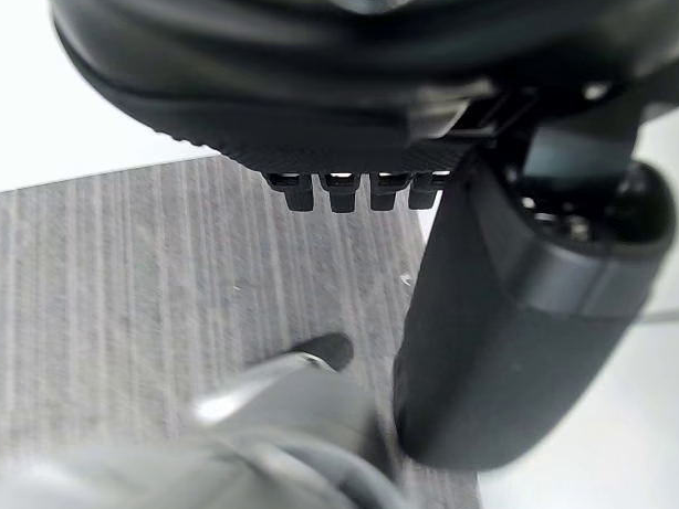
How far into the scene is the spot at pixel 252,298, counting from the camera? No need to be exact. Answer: 59 cm
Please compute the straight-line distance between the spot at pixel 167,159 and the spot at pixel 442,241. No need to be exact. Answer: 71 cm
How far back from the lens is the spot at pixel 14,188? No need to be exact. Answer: 67 cm
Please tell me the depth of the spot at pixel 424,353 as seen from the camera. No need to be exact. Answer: 7 cm
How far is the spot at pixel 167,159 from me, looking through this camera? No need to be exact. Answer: 66 cm
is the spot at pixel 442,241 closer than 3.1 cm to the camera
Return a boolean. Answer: false
